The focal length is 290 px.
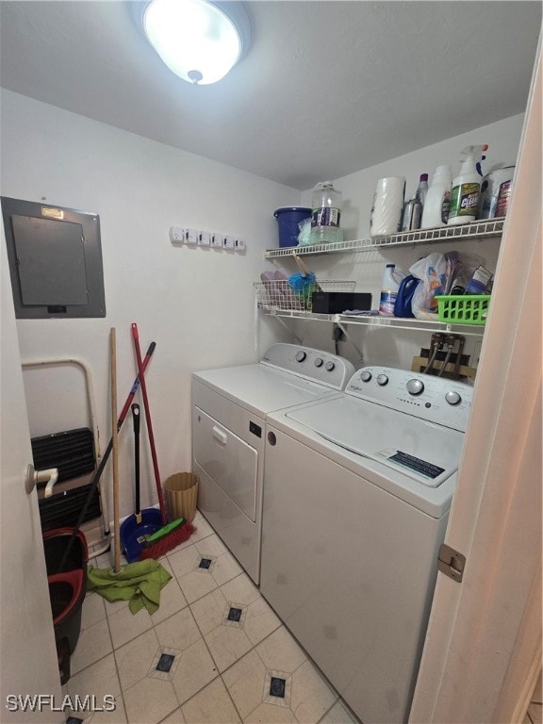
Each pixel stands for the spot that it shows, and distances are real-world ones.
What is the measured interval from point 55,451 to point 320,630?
1494 millimetres

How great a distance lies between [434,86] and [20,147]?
175 centimetres

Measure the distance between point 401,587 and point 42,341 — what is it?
1817 millimetres

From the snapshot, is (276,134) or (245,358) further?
(245,358)

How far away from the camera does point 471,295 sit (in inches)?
42.7

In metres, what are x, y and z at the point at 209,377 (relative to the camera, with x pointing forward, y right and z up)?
(1.85, -0.39, -0.10)

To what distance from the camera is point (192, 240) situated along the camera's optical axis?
180 centimetres

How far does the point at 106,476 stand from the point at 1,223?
60.9 inches

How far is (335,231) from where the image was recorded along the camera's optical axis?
5.74 ft

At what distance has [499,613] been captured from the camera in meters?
0.50

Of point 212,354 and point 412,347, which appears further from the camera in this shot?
point 212,354

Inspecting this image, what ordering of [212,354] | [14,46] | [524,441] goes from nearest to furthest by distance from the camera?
[524,441], [14,46], [212,354]

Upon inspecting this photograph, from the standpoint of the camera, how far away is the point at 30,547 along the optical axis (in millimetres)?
800

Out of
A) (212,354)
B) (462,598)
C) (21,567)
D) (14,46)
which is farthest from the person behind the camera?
(212,354)

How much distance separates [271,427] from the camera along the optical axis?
4.18 feet

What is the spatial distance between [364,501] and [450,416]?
1.91 ft

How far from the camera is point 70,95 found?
4.14ft

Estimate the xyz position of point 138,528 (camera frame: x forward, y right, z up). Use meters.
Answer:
(1.85, -0.85, -1.06)

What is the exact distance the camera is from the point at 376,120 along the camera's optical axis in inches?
52.5

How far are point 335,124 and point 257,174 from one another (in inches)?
29.2

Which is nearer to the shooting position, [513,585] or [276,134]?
[513,585]

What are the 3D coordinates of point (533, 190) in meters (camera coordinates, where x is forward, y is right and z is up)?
(0.41, 0.37, 0.24)

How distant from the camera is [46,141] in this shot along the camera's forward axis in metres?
1.34
